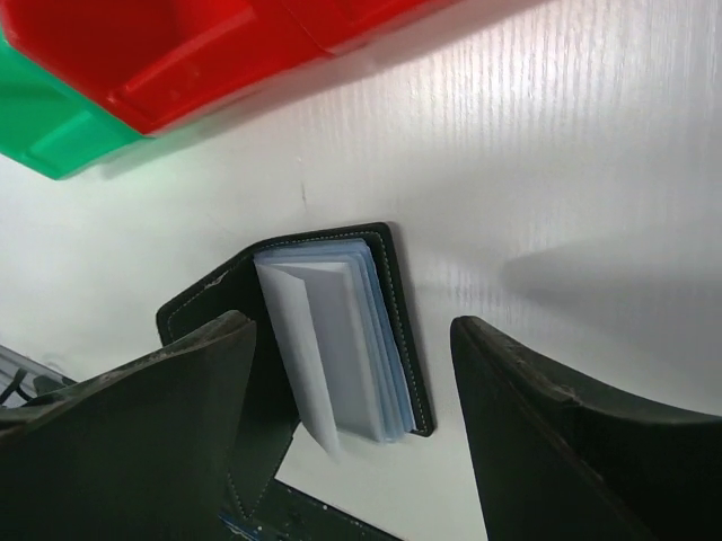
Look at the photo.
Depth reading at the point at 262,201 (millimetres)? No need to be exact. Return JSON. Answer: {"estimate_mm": 229}
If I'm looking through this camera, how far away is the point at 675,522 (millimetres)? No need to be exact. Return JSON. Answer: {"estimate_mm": 50}
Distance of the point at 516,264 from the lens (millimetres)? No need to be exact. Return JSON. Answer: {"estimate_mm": 164}
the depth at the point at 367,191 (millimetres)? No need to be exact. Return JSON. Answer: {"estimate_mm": 192}
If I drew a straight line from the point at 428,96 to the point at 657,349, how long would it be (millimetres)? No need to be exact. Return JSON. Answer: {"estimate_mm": 120}
